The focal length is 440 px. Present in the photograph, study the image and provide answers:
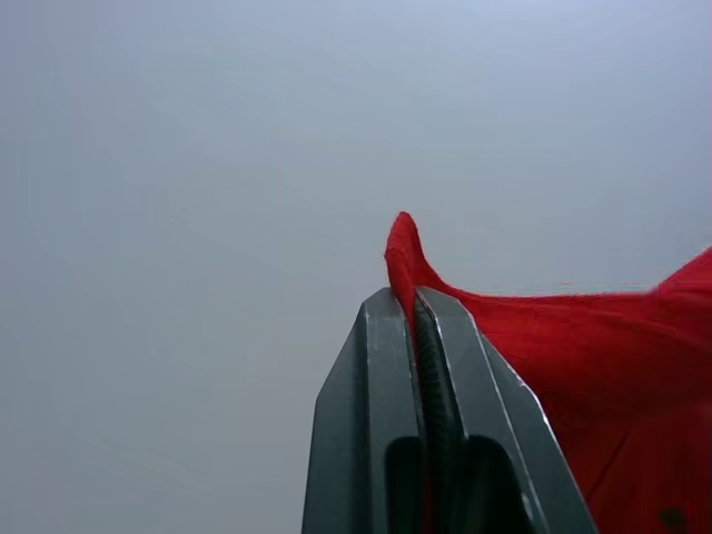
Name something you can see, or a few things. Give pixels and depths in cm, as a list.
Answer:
- t-shirt (557, 357): 9.4 cm

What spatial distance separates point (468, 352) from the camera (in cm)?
7.1

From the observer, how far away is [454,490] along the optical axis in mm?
63

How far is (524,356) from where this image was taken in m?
0.096

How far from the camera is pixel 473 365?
0.227 ft

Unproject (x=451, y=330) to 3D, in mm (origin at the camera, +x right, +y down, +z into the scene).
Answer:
(16, 11, 75)

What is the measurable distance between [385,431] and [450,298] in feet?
0.108

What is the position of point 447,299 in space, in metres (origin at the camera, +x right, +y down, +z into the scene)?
(0.018, 0.007, 0.084)

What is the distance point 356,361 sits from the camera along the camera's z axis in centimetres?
7.4

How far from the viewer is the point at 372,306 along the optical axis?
0.082 metres

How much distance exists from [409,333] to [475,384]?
0.047ft

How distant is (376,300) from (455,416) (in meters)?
0.028

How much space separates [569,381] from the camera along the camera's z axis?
9.4 centimetres

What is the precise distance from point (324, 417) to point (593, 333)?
0.067m

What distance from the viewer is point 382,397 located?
64mm
